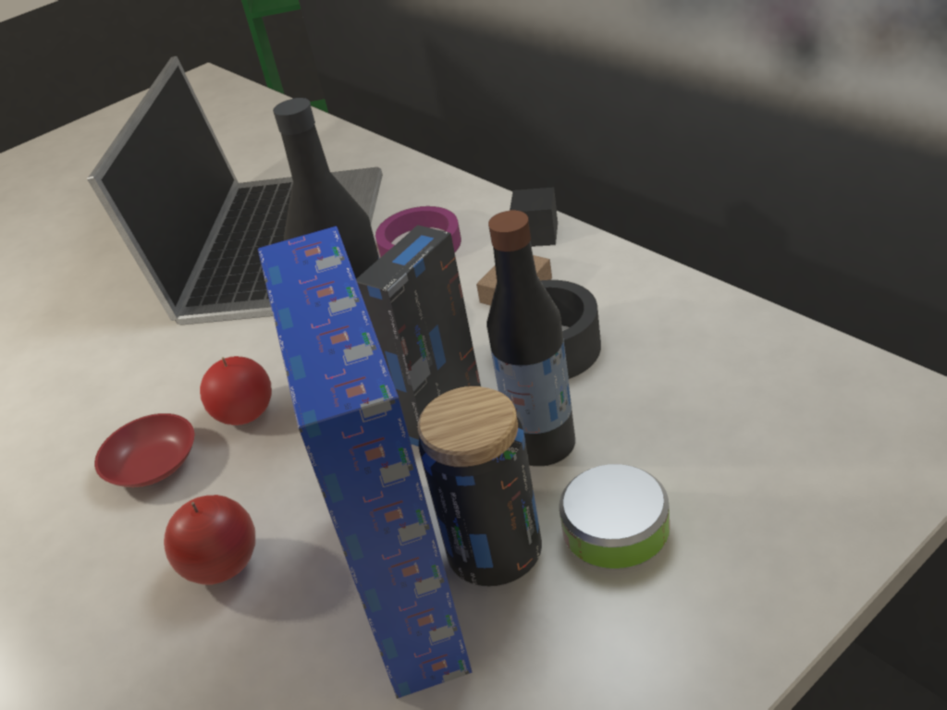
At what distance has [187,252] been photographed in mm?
1159

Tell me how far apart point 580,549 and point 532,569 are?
43mm

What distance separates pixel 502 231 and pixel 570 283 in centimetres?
26.2

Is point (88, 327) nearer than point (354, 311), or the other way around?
point (354, 311)

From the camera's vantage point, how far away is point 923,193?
103.8 cm

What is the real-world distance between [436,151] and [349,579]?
1.070m

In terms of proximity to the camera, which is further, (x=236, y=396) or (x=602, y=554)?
(x=236, y=396)

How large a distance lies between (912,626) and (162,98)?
123.0cm

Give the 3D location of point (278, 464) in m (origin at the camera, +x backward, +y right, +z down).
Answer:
(-0.914, -0.179, 0.101)

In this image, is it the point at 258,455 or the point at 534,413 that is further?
the point at 258,455

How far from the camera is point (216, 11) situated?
14.298 ft

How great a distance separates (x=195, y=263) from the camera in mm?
1175

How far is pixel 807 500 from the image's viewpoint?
78.8cm

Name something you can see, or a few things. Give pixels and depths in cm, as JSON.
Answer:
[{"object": "can", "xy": [615, 516], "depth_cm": 76.0}, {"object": "laptop", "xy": [197, 207], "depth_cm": 120.6}]

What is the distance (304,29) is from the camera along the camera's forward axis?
4.018 metres

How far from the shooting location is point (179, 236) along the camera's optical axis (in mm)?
1149

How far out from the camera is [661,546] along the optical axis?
0.766 meters

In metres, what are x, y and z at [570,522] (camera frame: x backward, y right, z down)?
(-0.763, 0.074, 0.129)
